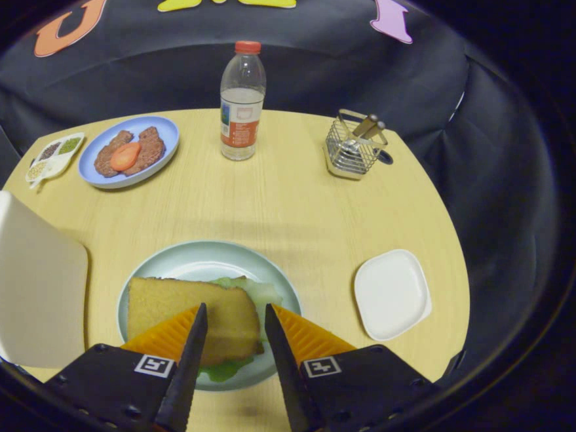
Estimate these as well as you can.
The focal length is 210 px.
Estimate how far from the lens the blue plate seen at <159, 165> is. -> ~27.7 centimetres
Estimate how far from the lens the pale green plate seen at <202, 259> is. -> ~22.7 centimetres
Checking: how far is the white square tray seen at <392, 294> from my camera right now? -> ~26.7 centimetres
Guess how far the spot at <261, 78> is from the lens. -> ~22.1 centimetres
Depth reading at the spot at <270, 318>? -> ~13.2 centimetres
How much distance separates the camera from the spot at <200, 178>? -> ~31.0 centimetres
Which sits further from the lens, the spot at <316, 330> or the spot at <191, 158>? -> The spot at <191, 158>
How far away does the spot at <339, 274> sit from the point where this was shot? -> ~27.3 centimetres
